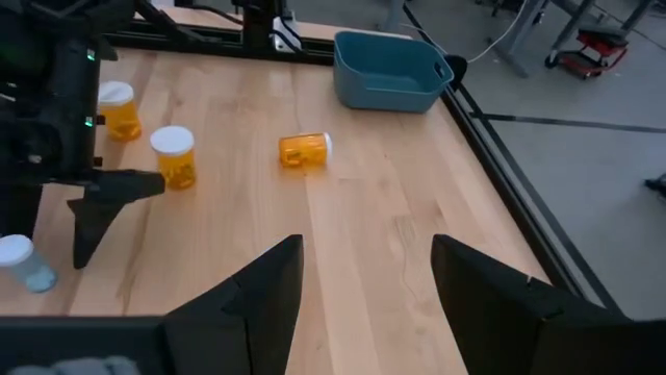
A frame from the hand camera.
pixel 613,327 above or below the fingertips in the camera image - below
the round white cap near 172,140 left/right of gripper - left
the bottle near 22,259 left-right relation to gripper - left
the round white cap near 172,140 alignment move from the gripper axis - left: 0.193m; down: 0.025m
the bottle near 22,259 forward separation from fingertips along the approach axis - 0.137m
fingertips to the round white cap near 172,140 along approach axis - 0.273m
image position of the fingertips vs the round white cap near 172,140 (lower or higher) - lower
